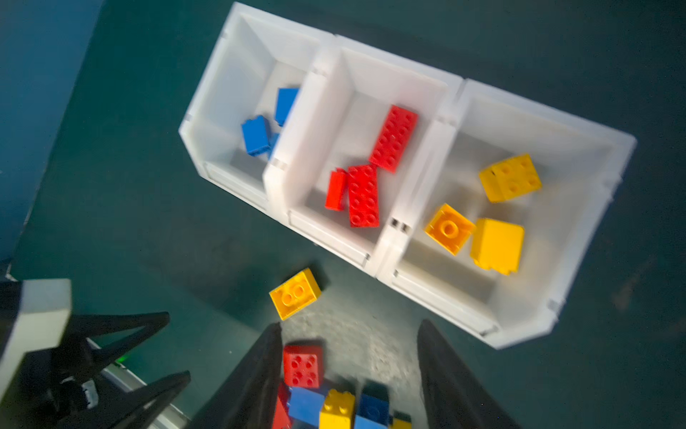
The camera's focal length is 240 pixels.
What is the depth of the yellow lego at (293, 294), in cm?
28.1
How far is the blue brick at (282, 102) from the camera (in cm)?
28.8
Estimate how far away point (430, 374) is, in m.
0.081
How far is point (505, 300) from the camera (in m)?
0.220
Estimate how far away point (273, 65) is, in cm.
32.1
